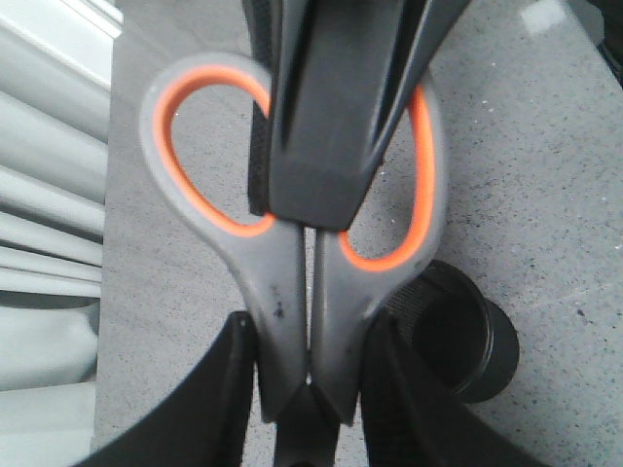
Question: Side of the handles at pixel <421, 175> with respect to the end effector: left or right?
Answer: right

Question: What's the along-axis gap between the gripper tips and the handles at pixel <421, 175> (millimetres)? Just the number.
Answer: 11

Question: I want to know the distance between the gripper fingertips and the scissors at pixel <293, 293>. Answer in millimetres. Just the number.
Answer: 20

